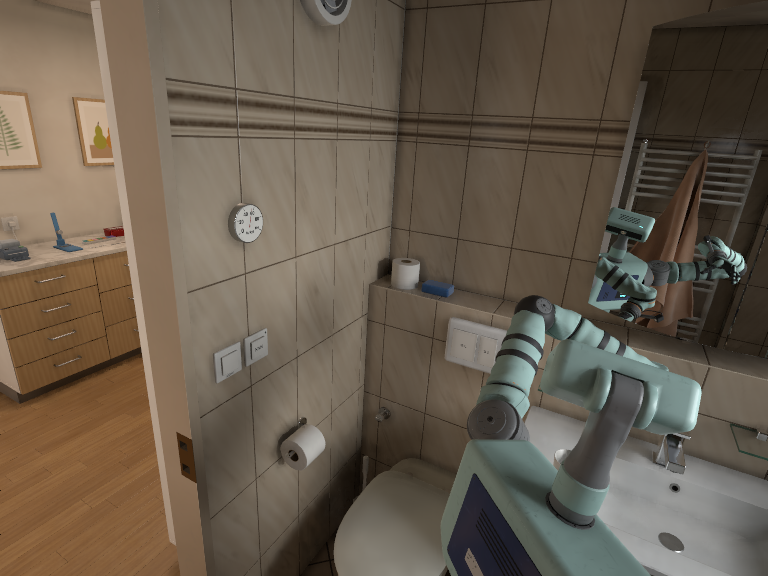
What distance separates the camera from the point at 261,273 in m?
1.169

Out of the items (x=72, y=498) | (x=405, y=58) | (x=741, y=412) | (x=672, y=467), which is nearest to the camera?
(x=672, y=467)

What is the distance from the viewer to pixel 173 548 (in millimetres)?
1813

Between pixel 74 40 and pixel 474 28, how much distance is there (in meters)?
2.784

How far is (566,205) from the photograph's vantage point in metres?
1.446

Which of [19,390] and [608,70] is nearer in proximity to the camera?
[608,70]

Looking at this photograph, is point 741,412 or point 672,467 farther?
point 741,412

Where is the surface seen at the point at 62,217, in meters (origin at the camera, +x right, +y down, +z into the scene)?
(-2.192, -0.481, 2.974)

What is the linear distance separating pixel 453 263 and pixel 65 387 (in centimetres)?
269.4

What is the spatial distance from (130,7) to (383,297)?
3.825 ft

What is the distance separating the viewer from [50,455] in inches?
88.98

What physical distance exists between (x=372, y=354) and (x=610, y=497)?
95.0 centimetres

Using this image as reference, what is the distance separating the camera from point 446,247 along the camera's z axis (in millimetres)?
1693

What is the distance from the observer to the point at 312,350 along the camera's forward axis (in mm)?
1466

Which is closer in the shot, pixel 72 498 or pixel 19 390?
pixel 72 498

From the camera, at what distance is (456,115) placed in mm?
1538

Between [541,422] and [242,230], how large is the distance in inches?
43.51

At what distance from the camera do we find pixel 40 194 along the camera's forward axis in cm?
283.3

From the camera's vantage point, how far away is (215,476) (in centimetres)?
117.9

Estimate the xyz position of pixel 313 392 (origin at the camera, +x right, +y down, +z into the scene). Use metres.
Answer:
(-0.247, 0.366, 1.529)

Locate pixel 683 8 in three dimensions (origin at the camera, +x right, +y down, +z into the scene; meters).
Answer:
(0.807, -0.753, 1.175)

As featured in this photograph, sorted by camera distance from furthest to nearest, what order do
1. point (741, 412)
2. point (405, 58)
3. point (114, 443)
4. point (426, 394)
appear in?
point (114, 443) > point (426, 394) > point (405, 58) > point (741, 412)

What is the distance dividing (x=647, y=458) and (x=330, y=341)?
3.469ft
